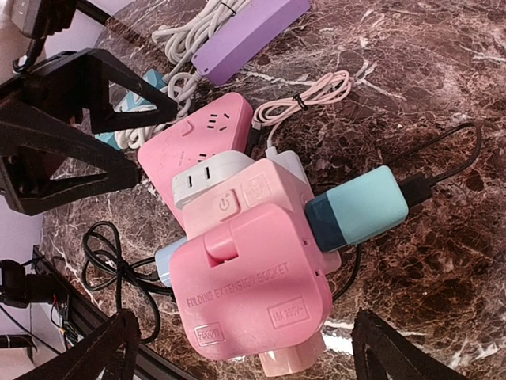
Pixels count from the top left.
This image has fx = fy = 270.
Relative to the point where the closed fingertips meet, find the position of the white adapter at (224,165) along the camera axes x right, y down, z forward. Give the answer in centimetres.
(-1.1, -6.5, 4.6)
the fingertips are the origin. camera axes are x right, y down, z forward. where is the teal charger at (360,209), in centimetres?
(5.0, -4.4, 1.8)
